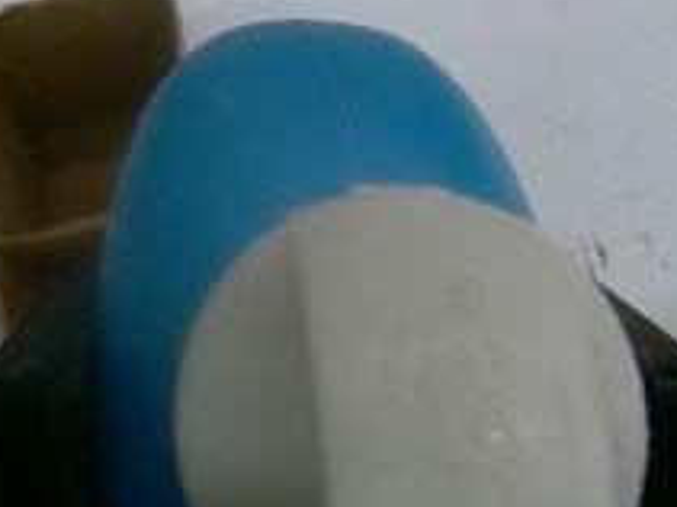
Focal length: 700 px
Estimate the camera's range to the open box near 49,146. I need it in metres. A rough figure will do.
Close to 0.43 metres.

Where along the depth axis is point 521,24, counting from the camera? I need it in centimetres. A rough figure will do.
Somewhere near 50 centimetres.

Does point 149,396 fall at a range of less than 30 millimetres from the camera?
No.

